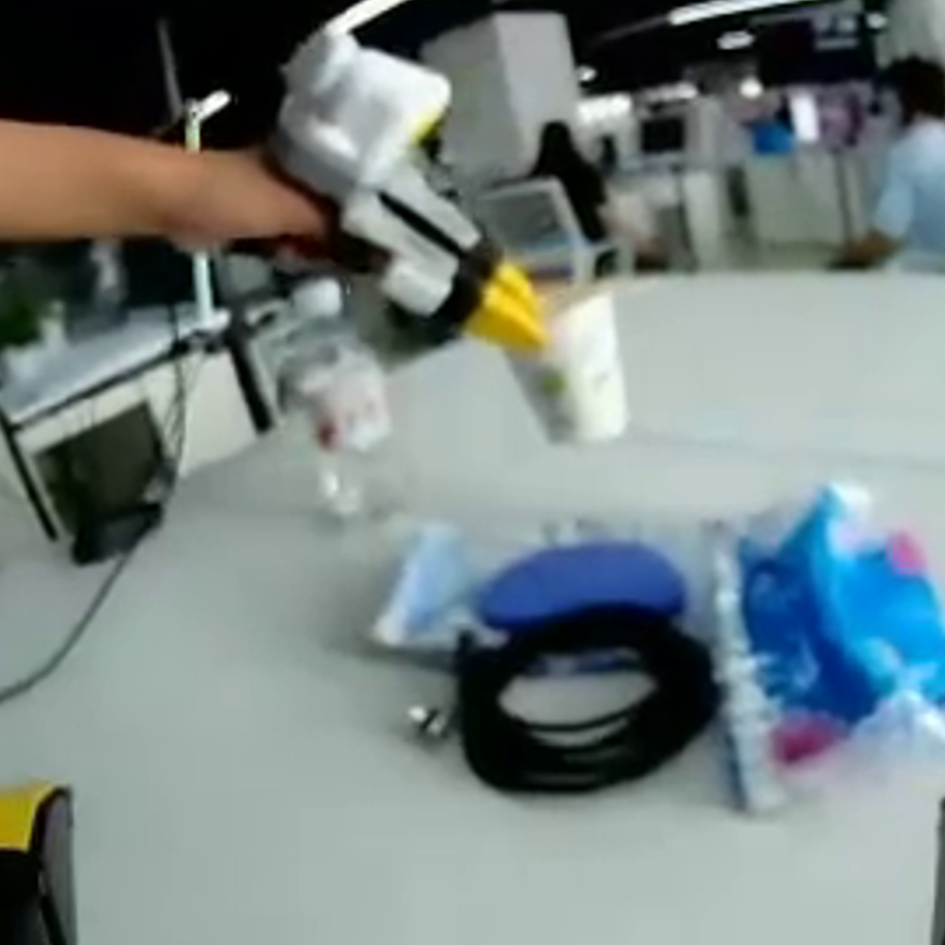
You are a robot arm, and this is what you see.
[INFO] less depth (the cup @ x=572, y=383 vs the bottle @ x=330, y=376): The cup.
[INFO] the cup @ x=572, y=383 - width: 6.2 centimeters.
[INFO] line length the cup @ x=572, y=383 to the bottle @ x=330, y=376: 17.4 centimeters.
